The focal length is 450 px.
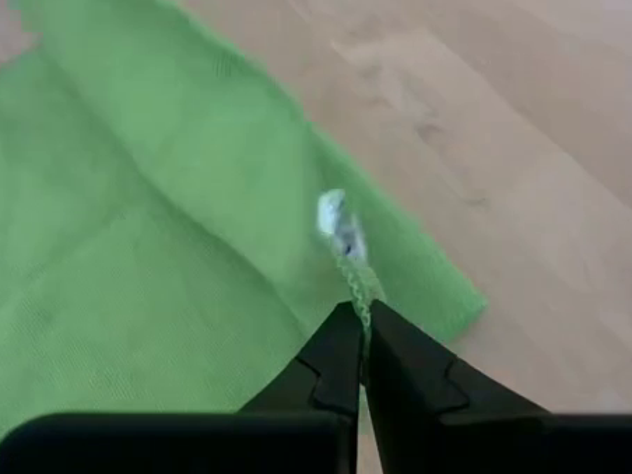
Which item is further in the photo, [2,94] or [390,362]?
[2,94]

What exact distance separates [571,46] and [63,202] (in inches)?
10.76

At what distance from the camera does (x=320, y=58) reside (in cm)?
24.9

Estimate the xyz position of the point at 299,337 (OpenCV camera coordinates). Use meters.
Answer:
(-0.007, 0.042, 0.187)

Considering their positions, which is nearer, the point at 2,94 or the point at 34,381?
the point at 34,381

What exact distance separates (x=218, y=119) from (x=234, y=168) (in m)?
0.027

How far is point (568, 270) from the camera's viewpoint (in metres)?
0.188

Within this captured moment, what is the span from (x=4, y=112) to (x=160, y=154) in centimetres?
13.2

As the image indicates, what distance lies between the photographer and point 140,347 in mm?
205

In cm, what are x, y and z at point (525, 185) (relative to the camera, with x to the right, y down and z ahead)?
(9.4, -2.3, 20.4)

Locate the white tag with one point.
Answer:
(336, 227)

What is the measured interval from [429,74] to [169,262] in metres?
0.161

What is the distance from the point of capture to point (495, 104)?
222mm

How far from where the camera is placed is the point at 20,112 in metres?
0.269

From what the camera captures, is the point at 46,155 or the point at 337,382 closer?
the point at 337,382

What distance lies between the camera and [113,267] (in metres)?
0.222

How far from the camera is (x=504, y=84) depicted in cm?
22.5

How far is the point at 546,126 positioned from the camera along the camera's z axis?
213 mm
